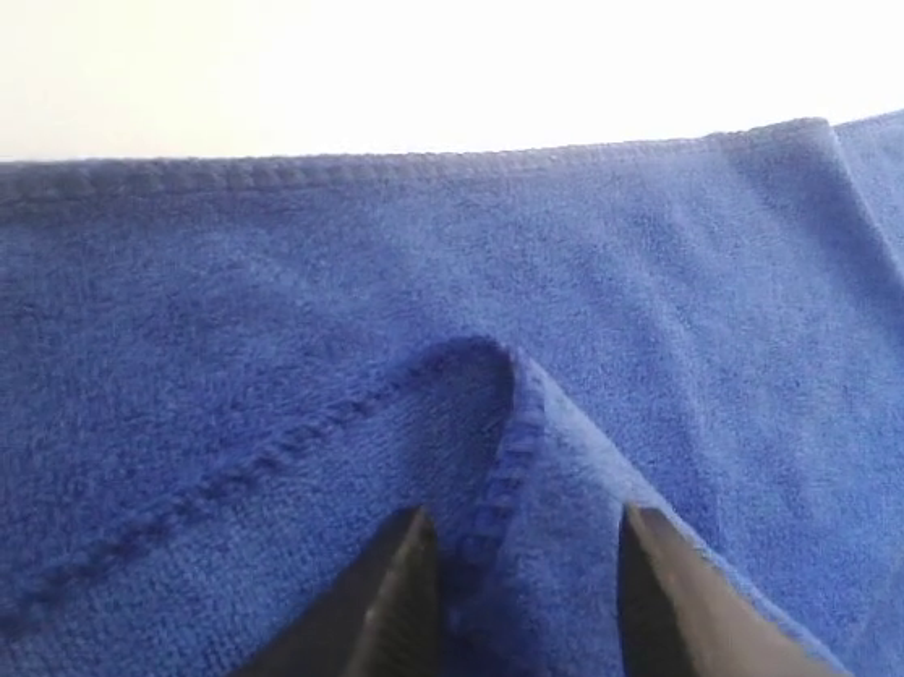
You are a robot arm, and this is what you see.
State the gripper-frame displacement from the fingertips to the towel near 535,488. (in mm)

2 millimetres right, 6 millimetres up, 12 millimetres forward

